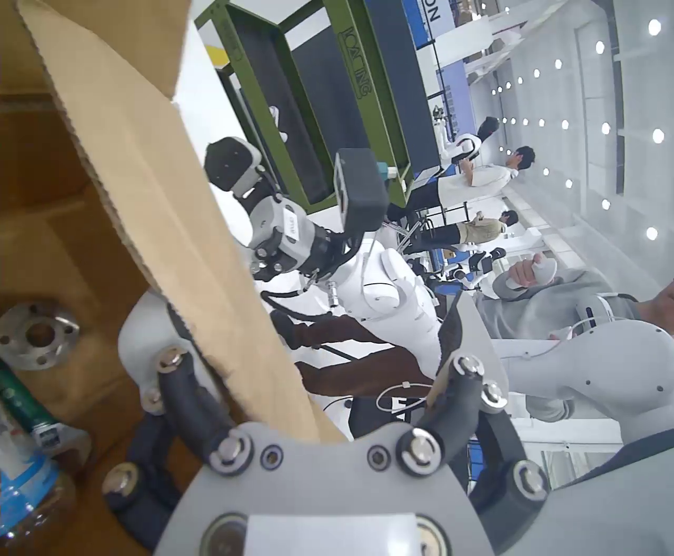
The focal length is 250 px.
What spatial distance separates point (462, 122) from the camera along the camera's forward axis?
383.2 cm

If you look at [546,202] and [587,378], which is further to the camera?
[546,202]

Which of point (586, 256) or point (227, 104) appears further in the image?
point (586, 256)

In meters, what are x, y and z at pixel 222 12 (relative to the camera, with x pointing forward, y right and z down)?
(0.670, -0.308, -0.782)

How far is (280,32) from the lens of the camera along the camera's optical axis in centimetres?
91.9

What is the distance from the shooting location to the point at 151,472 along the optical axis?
6.3 cm

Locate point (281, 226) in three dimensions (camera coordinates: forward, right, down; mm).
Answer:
(235, -44, -50)

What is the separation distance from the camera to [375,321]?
363 millimetres

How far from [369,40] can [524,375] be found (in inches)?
42.79

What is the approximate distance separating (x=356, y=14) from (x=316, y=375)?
1.371m

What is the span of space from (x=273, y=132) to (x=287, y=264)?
0.751 meters

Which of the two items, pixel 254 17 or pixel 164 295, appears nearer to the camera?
pixel 164 295

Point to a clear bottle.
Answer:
(23, 474)

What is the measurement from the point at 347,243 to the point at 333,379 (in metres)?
0.930

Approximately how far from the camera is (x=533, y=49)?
426.6 centimetres

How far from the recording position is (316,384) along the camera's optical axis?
112.0cm

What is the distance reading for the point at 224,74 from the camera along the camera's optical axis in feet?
3.439

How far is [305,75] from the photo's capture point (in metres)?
1.169
